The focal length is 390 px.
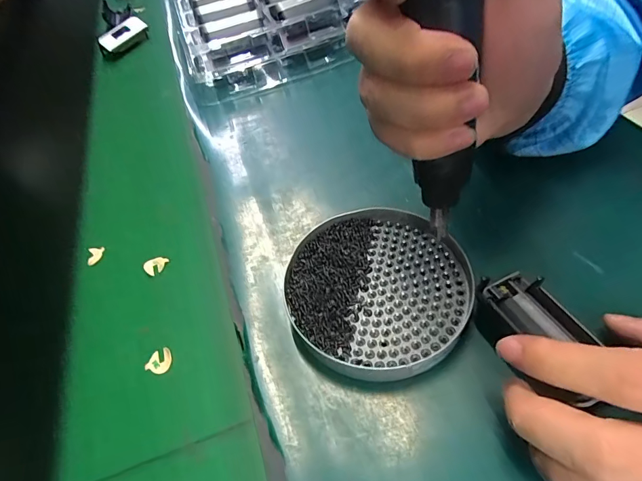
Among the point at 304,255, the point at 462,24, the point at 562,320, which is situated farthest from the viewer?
the point at 304,255

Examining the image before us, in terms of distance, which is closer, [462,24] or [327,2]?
[462,24]

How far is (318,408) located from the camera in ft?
0.734

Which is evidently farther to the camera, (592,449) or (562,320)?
(562,320)

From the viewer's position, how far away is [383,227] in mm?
279

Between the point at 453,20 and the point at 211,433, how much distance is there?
0.813ft

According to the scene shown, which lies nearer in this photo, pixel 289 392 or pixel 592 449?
pixel 592 449

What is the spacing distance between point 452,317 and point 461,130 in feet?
0.359

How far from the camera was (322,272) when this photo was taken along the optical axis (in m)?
0.255

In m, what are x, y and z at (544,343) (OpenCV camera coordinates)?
(0.093, 0.043, 0.167)

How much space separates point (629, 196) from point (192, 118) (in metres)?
0.394

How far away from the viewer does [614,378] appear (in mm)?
148

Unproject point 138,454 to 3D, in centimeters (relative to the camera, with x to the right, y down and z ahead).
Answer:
(-11.0, 12.9, 22.8)

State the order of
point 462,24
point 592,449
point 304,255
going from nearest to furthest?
point 592,449 → point 462,24 → point 304,255

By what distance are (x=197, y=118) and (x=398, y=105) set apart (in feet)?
0.982

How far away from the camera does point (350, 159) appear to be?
13.50 inches

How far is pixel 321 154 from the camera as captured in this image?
0.356m

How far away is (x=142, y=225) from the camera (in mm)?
356

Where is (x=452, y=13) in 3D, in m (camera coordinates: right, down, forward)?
(0.053, -0.093, 0.161)

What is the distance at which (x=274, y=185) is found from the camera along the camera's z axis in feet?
1.123

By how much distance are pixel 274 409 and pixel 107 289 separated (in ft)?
0.607

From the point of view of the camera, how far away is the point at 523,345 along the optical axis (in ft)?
0.566

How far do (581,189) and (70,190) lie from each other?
0.832 m
